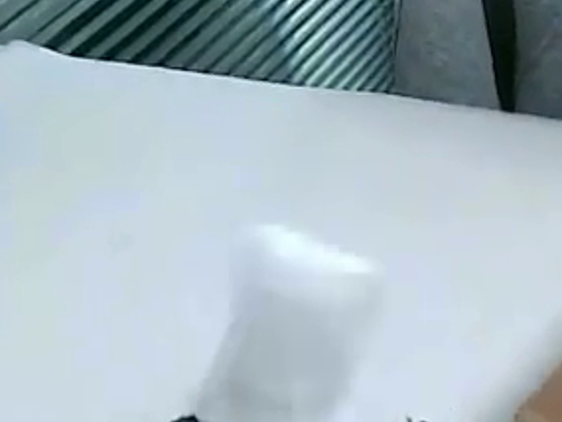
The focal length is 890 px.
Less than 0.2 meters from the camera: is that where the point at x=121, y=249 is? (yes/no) No.
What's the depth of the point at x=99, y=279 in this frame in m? Looking through the camera, the point at x=99, y=279 is about 0.493 meters away.
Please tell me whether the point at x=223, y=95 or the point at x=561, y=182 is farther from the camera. Comparing the point at x=561, y=182 and the point at x=223, y=95, the more distant object is the point at x=223, y=95.
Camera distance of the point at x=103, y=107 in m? The range from the camera to the point at x=103, y=107 is 0.639 meters.
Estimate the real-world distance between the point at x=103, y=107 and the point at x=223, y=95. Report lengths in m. The direct distance between the point at x=103, y=107 and the point at x=223, y=95 works out to 0.090 meters.
